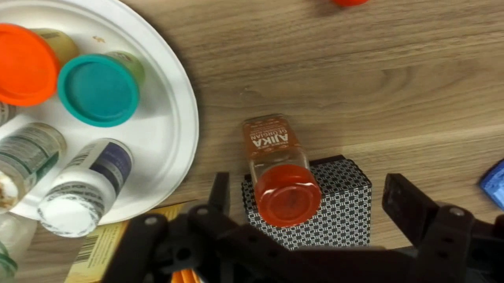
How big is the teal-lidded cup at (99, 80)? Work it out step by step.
Real size ≈ 5.1 cm
Endpoints: (94, 126), (102, 54)
Apparent size = sqrt((102 - 94)^2 + (126 - 54)^2) = 72 px
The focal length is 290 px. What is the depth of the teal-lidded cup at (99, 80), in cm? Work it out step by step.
Distance = focal length * real size / apparent size = 290 * 5.1 / 72 = 20.5 cm
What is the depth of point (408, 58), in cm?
26.8
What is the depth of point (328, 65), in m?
0.262
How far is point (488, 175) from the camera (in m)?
0.340
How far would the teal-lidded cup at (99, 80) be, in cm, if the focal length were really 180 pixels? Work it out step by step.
Distance = focal length * real size / apparent size = 180 * 5.1 / 72 = 12.7 cm
